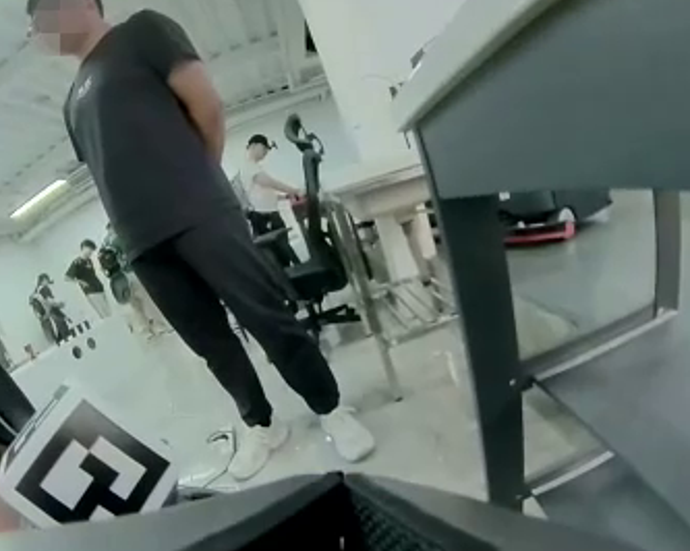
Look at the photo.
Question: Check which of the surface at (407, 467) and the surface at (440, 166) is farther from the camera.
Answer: The surface at (407, 467)

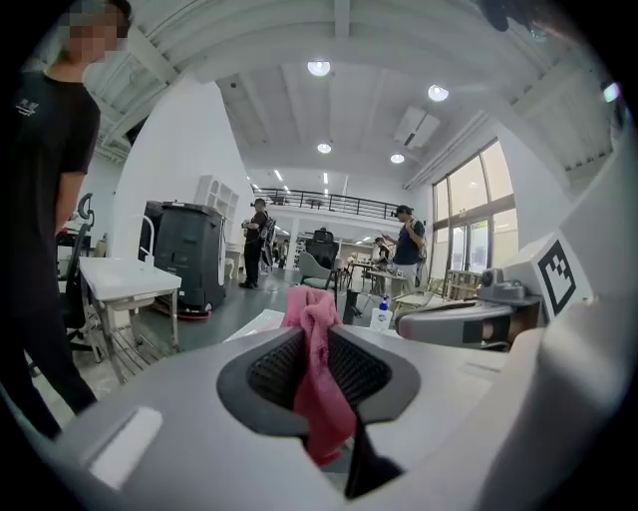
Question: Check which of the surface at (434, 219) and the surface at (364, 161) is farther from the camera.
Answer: The surface at (364, 161)

